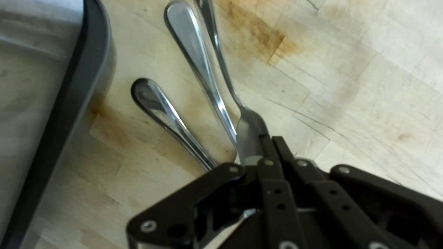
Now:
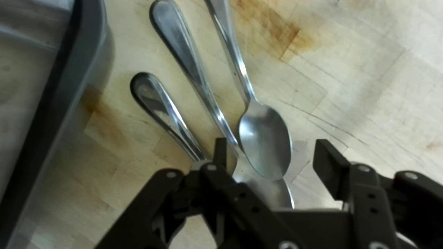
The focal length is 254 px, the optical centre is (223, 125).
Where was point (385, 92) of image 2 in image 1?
[361, 91]
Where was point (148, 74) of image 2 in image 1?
[147, 80]
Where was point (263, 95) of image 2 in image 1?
[254, 96]
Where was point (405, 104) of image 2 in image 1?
[378, 101]
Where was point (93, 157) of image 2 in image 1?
[98, 156]
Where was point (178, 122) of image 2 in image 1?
[176, 122]
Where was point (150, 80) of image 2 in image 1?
[149, 84]
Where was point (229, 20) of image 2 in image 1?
[221, 28]
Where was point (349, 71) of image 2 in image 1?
[329, 73]
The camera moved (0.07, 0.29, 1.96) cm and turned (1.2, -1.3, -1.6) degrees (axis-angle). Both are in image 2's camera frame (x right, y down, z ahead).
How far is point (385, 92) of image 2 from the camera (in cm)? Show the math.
Match in image 1: (361, 91)
Lens distortion: small
Without the rotation = (361, 91) rotated by (-1.2, 1.3, 1.6) degrees = (369, 100)
Disparity in x = 369 - 385 = -16 px
Pixels from centre = 369 - 223 = 146 px
Depth = (focal length * move right - pixels from centre * move ahead) / disparity = (254 * 0.07 - 146 * 1.96) / (-16) = (17.78 - 286.16) / (-16) = -268.38 / (-16) = 16.8 cm
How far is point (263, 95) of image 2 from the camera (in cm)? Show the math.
Match in image 1: (254, 96)
Lens distortion: small
Without the rotation = (254, 96) rotated by (-1.2, 1.3, 1.6) degrees = (261, 102)
Disparity in y = 102 - 95 = 7 px, too small to triangulate
Depth: about 18.3 cm
